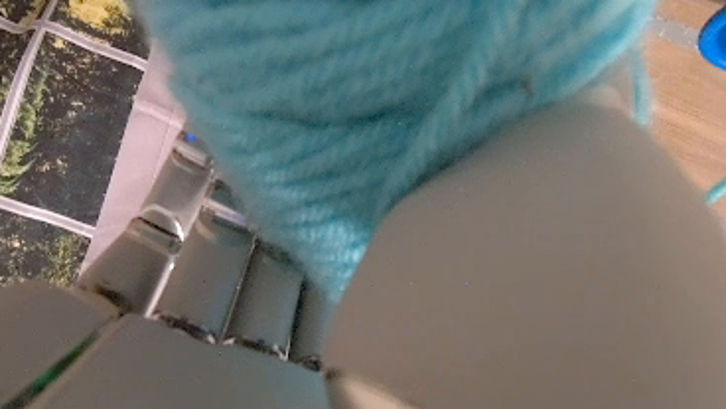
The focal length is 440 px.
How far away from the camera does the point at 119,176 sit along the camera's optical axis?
1.670 feet

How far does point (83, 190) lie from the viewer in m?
0.50

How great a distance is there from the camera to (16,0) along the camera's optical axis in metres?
0.52

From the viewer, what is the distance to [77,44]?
1.664 ft

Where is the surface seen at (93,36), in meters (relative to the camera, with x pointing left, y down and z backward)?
(0.330, -0.189, -0.514)

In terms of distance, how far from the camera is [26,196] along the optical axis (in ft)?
1.57

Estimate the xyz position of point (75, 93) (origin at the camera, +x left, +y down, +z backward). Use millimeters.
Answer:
(348, -123, -500)

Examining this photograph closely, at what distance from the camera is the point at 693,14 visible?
34.1 centimetres

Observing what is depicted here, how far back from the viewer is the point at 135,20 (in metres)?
0.53

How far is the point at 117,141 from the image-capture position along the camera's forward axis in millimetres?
510

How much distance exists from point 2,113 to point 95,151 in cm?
10.8

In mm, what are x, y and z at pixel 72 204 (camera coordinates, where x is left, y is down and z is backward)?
(355, 0, -494)

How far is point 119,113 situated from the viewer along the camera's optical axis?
1.678 feet
